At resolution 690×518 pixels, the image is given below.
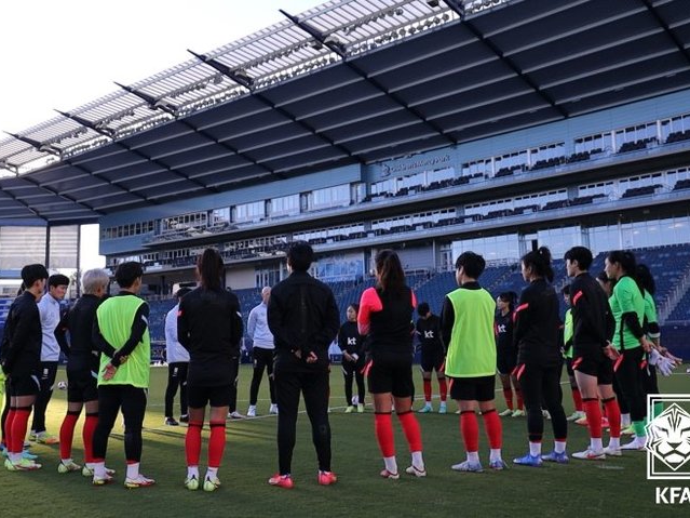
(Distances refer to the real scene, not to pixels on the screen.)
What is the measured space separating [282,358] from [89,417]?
210 centimetres

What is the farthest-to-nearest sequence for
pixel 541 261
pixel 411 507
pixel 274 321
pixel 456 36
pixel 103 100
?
pixel 103 100 → pixel 456 36 → pixel 541 261 → pixel 274 321 → pixel 411 507

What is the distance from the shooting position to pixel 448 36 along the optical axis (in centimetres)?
3344

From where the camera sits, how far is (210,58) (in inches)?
1469

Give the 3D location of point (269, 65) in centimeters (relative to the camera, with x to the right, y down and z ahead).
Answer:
(-462, -1180, 3847)

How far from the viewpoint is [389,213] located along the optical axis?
4890 cm

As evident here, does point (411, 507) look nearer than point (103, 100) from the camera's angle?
Yes

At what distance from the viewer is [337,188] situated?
5034 cm

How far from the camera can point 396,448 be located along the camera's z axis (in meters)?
7.21

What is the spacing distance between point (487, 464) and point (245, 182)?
50.2 meters

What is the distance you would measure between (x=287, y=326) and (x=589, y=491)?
110 inches

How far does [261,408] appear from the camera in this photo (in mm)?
12062

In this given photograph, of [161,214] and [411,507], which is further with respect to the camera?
[161,214]

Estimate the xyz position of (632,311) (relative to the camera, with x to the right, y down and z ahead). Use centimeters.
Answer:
(321, 59, 713)

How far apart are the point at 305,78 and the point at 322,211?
46.8 feet

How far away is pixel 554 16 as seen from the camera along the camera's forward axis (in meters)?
31.4

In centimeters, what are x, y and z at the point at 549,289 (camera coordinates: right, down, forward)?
(208, 31, 650)

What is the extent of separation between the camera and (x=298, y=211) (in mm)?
52429

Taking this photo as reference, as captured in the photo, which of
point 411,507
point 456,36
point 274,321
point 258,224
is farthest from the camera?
point 258,224

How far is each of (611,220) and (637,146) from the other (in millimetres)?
5066

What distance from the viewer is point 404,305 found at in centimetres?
584

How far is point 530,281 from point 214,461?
3647 millimetres

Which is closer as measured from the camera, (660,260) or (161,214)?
(660,260)
